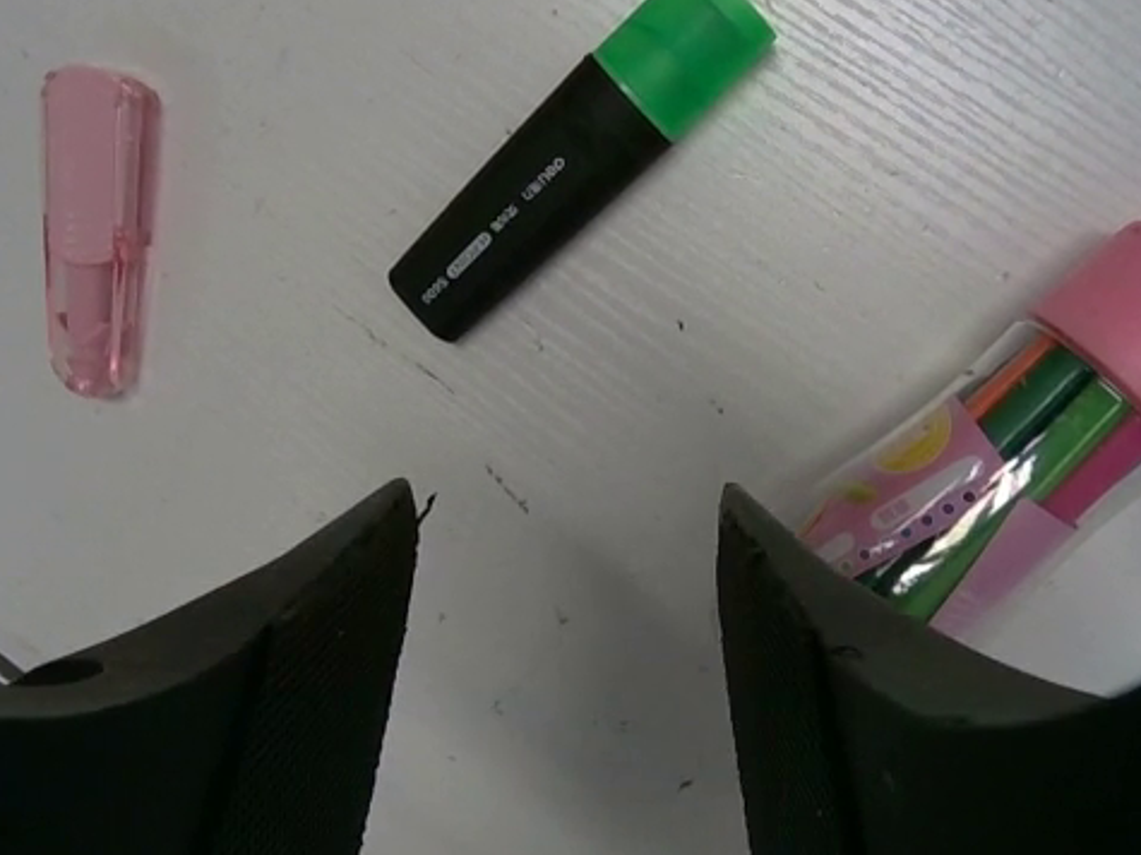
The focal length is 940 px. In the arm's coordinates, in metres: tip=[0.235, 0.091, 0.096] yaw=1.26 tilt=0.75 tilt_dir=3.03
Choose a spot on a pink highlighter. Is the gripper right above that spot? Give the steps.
Pink highlighter: pixel (94, 229)
Going straight down, the gripper lands at: (643, 412)
Error right in the image ≈ -0.142 m
Error up in the image ≈ 0.045 m
Image right, in the arm's axes = (cos(yaw), sin(yaw)) = (cos(1.26), sin(1.26)) = (0.306, 0.952)
Image up, in the arm's axes = (-sin(yaw), cos(yaw)) = (-0.952, 0.306)
Move = error right × image right + error up × image up = -0.142 × (0.306, 0.952) + 0.045 × (-0.952, 0.306) = (-0.086, -0.121) m
Target = tip + move = (0.235, 0.091) + (-0.086, -0.121) = (0.149, -0.030) m
Length of the move = √((-0.086)² + (-0.121)²) = 0.148 m
Lined up (within 0.02 m)? 0.148 ≥ 0.02, so no
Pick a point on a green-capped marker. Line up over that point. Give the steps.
Green-capped marker: pixel (580, 145)
Going straight down, the gripper lands at: (643, 412)
Error right in the image ≈ -0.013 m
Error up in the image ≈ 0.063 m
Image right, in the arm's axes = (cos(yaw), sin(yaw)) = (cos(1.26), sin(1.26)) = (0.306, 0.952)
Image up, in the arm's axes = (-sin(yaw), cos(yaw)) = (-0.952, 0.306)
Move = error right × image right + error up × image up = -0.013 × (0.306, 0.952) + 0.063 × (-0.952, 0.306) = (-0.064, 0.007) m
Target = tip + move = (0.235, 0.091) + (-0.064, 0.007) = (0.171, 0.098) m
Length of the move = √((-0.064)² + 0.007²) = 0.064 m
Lined up before moving (within 0.02 m)? 0.064 ≥ 0.02, so no
